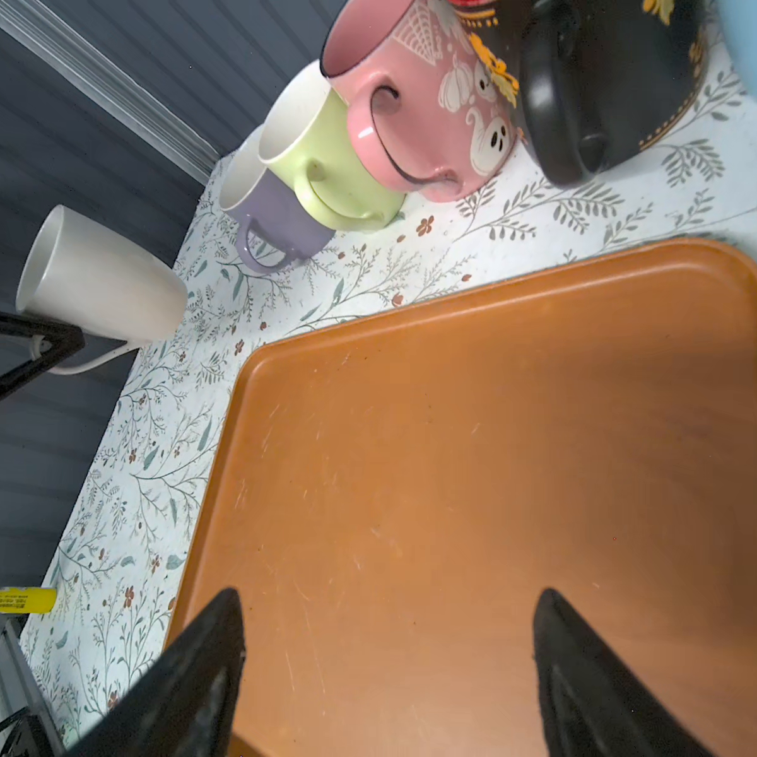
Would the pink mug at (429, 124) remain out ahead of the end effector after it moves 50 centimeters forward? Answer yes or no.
no
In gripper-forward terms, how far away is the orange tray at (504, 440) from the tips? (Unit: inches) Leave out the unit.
4.8
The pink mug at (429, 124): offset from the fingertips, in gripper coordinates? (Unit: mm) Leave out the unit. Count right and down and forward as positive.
[29, -96, 231]
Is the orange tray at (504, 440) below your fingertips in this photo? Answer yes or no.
no
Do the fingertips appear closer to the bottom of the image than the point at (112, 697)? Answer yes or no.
no
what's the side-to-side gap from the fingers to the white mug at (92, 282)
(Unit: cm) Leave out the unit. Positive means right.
-21.0
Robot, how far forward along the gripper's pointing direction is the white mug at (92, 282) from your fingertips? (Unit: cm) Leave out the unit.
24.2
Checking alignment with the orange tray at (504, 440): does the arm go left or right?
right
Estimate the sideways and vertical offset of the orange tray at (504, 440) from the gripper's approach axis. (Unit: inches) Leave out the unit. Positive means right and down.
[2.5, 1.8]
